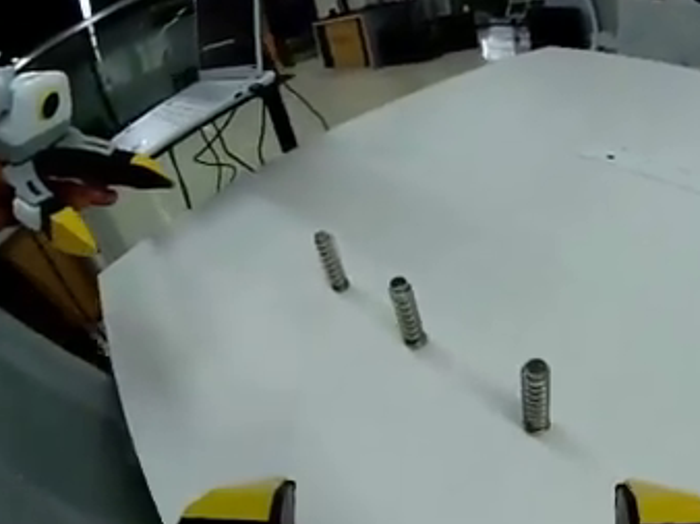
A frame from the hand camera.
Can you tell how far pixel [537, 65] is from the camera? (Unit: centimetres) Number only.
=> 87.1
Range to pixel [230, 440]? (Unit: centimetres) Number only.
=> 29.3
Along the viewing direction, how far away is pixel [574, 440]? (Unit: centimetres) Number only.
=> 21.2
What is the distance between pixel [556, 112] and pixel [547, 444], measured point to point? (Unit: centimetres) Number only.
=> 55.9
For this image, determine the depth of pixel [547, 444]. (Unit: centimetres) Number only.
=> 21.7
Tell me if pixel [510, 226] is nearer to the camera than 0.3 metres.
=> No.
